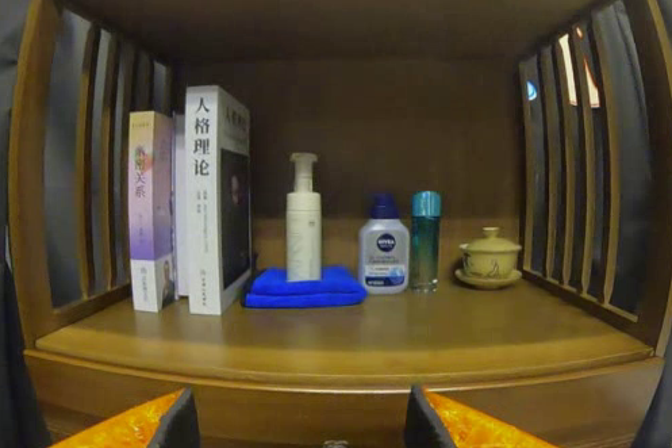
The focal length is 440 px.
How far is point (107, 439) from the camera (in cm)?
10.3
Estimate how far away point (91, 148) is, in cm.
42.0
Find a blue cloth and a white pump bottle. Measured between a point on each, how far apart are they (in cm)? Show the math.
Blue cloth: at (337, 290), depth: about 49.0 cm
White pump bottle: at (302, 199), depth: about 54.2 cm
Offset across the image: about 12.6 cm
Depth offset = 54.2 - 49.0 = 5.2 cm
Total distance = sqrt(offset across the image^2 + depth offset^2) = sqrt(12.6^2 + 5.2^2) = 13.6 cm
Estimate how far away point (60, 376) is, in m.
0.31
